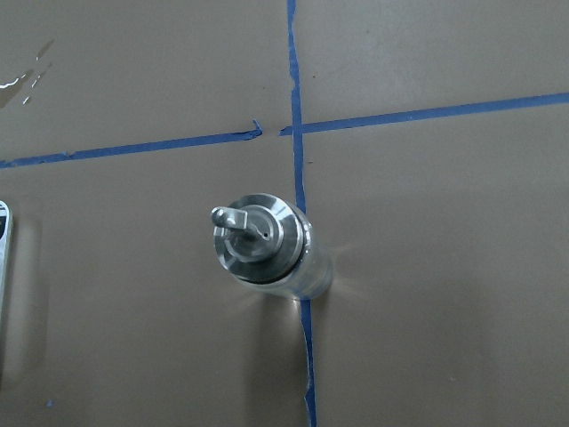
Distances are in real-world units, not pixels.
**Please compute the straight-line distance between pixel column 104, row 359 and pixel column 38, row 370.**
74 millimeters

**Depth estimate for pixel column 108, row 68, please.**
485 millimeters

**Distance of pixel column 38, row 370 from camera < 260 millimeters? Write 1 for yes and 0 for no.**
0

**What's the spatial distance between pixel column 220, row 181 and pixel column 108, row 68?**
205 millimeters

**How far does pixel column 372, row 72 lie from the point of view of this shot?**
426 millimeters

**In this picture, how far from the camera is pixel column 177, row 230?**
425 millimeters

